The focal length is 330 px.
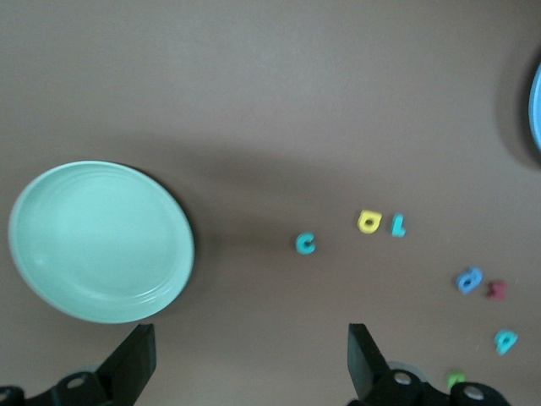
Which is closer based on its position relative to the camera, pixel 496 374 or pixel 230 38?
pixel 230 38

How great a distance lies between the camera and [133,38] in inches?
13.10

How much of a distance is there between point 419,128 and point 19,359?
587 mm

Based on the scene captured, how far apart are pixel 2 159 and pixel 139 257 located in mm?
182

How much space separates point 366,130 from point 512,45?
180mm

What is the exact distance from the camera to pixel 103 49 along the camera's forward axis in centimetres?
33.4

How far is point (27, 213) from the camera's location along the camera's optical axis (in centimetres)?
36.0

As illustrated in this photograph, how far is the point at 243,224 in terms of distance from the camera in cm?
39.7

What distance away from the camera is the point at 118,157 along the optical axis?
1.200ft

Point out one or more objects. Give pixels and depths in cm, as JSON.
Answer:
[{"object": "table", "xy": [279, 93], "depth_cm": 35.6}, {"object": "green plate", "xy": [101, 241], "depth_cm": 38.9}]

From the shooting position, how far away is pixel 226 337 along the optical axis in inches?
17.33

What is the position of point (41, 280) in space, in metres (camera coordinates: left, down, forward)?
(0.272, 0.087, 0.381)

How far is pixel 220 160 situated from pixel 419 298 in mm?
320

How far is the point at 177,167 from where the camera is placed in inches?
14.66

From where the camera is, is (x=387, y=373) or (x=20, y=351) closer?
(x=387, y=373)

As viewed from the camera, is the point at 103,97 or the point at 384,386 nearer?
the point at 384,386

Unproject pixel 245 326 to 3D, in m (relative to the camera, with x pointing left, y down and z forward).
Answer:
(0.037, 0.161, 0.437)

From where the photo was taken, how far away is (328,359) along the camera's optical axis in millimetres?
461
